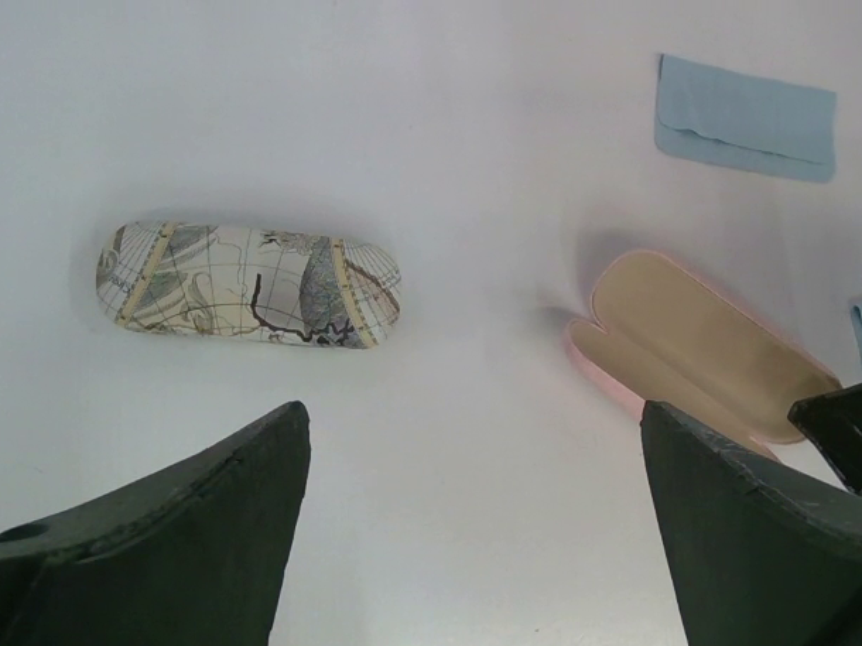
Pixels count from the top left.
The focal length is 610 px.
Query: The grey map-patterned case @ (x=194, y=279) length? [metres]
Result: ~0.154 metres
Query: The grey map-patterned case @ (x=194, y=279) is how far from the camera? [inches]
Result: ~12.3 inches
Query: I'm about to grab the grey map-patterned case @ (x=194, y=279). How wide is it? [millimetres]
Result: ~58 millimetres
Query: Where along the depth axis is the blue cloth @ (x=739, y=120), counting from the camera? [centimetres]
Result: ~43.0 centimetres
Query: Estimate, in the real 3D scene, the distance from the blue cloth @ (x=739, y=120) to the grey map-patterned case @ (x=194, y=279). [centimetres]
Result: ~37.3 centimetres
